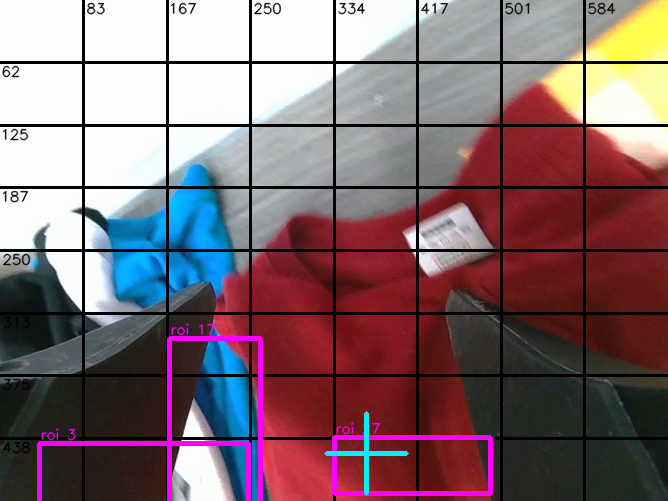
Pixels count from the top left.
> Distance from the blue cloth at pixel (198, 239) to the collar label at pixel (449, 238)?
About 13.5 cm.
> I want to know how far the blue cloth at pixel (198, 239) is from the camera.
About 21.4 cm.
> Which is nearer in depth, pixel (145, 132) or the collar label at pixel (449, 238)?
The collar label at pixel (449, 238).
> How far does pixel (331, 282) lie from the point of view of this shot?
About 16.7 cm.
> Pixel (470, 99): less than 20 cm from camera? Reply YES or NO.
YES.
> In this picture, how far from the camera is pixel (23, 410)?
About 6.0 cm.
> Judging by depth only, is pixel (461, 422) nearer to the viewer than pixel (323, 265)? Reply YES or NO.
YES.
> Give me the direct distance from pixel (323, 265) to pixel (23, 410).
About 11.5 cm.
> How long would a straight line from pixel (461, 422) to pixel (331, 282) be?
About 7.0 cm.
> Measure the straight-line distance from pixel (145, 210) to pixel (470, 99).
About 21.1 cm.
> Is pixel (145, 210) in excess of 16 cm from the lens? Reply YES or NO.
YES.
